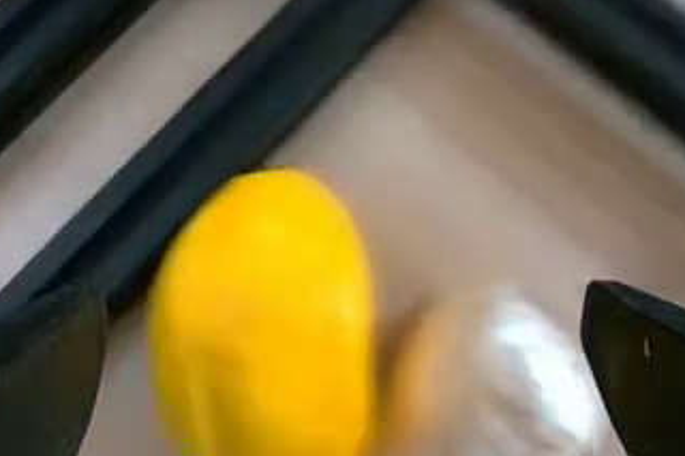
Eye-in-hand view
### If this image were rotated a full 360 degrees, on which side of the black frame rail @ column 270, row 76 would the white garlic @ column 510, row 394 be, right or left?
right

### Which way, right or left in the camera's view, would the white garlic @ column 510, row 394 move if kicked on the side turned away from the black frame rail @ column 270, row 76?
left

